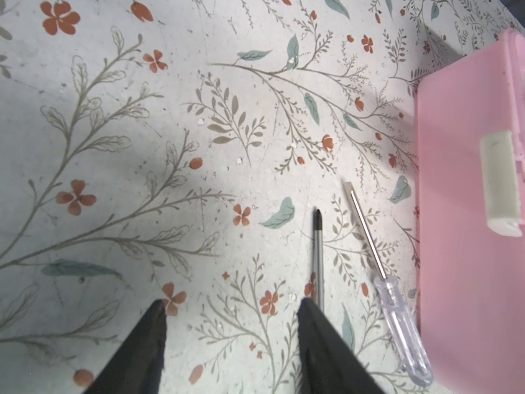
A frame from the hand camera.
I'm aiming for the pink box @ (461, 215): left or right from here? right
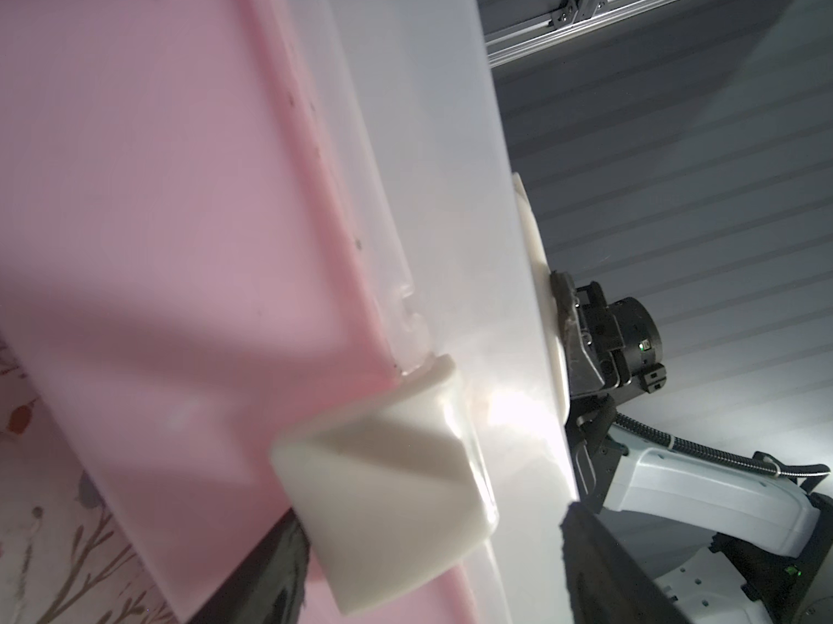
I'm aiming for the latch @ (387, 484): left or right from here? left
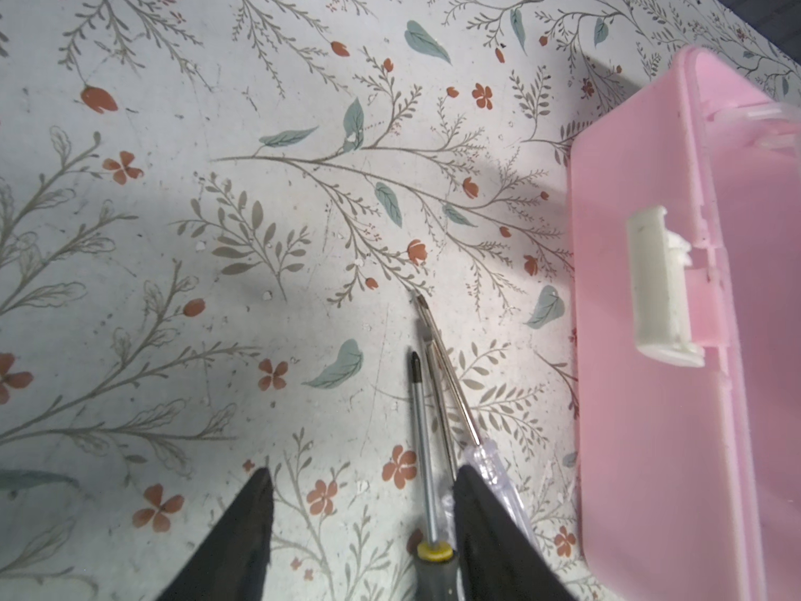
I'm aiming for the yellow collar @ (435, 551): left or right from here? right
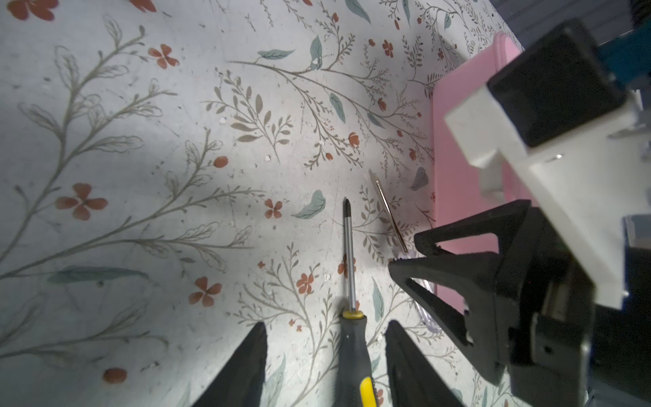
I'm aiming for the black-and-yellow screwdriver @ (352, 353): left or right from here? right
